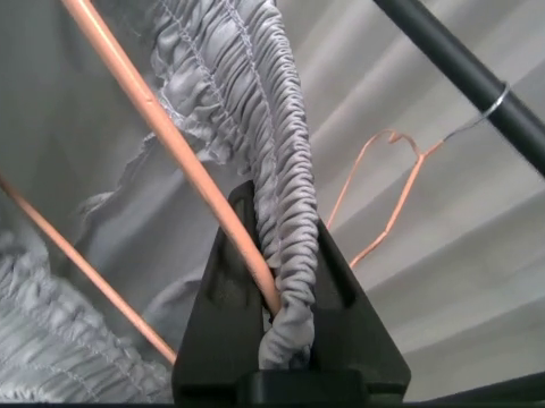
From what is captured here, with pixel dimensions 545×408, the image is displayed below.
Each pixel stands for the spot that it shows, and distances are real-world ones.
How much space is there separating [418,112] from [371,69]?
0.573 feet

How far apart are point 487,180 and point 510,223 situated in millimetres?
106

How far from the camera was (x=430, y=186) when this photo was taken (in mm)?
968

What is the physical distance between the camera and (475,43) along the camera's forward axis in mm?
879

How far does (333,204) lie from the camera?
1157mm

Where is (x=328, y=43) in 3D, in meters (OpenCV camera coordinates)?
(0.160, -0.469, 1.094)

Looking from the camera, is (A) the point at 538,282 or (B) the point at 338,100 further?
(B) the point at 338,100

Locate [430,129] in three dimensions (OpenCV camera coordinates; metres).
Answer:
(0.387, -0.184, 0.950)

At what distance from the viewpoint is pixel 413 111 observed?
0.976 metres

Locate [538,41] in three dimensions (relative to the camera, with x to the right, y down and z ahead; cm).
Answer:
(53.1, -32.7, 79.1)

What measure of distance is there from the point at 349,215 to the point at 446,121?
0.363m

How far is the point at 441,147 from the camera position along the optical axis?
36.85 inches

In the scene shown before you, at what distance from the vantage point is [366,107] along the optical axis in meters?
1.040

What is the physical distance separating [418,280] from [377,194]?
251 mm

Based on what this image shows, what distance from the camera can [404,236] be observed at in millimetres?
1029

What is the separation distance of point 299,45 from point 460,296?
0.840m

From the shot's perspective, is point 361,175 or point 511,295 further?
point 361,175

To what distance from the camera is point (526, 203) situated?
83.0 centimetres

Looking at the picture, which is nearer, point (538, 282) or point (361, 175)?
point (538, 282)

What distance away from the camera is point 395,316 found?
3.425 feet

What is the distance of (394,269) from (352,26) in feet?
2.210
